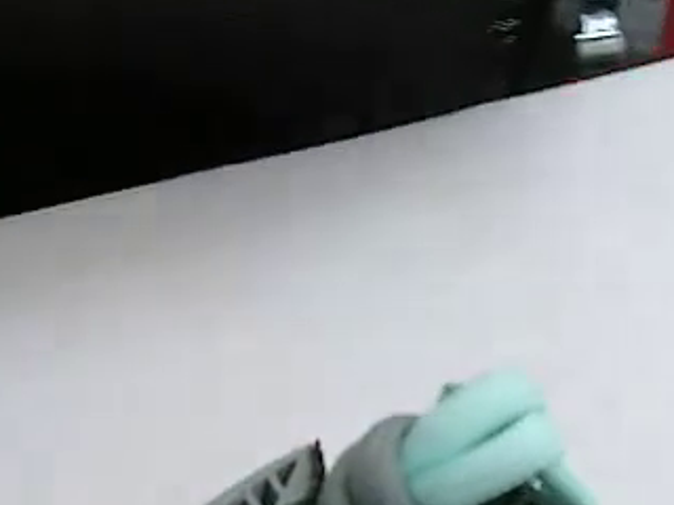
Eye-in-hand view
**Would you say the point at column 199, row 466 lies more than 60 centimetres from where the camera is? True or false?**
False.

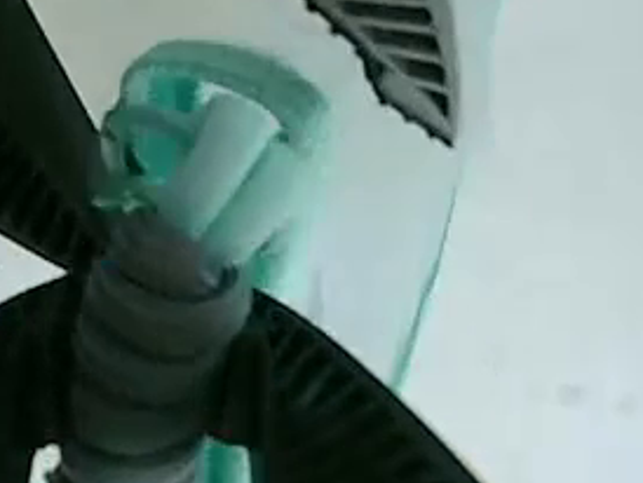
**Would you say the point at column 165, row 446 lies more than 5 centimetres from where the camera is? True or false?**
True.

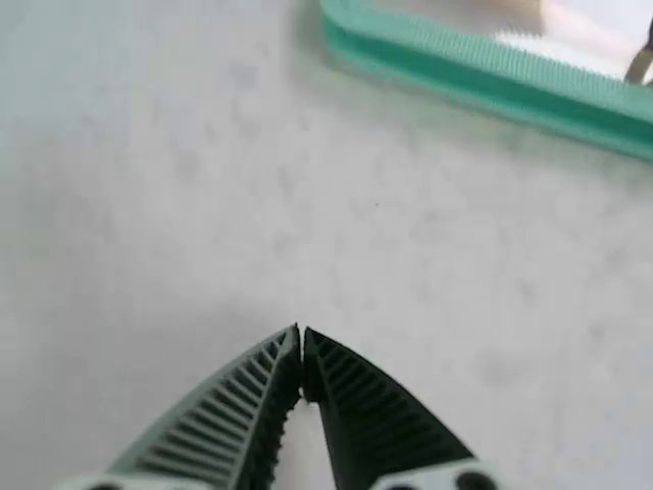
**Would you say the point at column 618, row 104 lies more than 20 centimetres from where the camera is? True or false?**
False.

